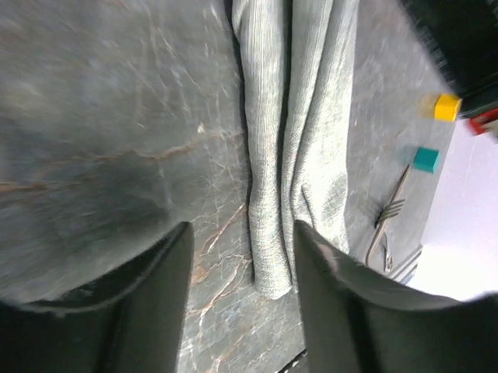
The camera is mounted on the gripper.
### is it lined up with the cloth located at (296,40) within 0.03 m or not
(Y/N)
N.

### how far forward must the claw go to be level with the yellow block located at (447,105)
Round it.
12 in.

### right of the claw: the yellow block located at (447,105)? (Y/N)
Y.

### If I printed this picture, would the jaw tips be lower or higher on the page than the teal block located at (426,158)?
Lower.

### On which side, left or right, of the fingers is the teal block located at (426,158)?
Right.

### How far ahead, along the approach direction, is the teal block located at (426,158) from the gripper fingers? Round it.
9 in.

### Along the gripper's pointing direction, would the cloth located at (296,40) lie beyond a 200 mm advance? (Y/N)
N.

